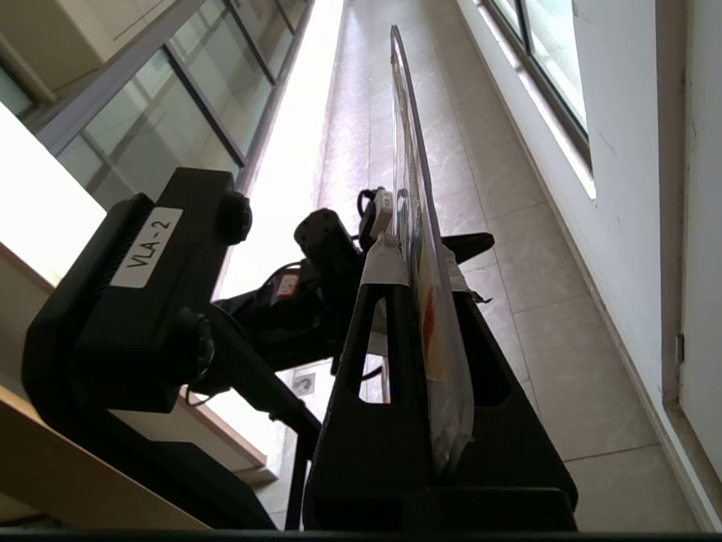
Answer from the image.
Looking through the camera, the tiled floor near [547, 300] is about 187 cm away.
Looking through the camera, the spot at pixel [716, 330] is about 78 cm away.
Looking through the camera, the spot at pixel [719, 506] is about 104 cm away.
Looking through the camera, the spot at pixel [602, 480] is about 135 cm away.
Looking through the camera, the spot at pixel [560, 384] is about 161 cm away.
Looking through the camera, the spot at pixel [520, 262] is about 208 cm away.
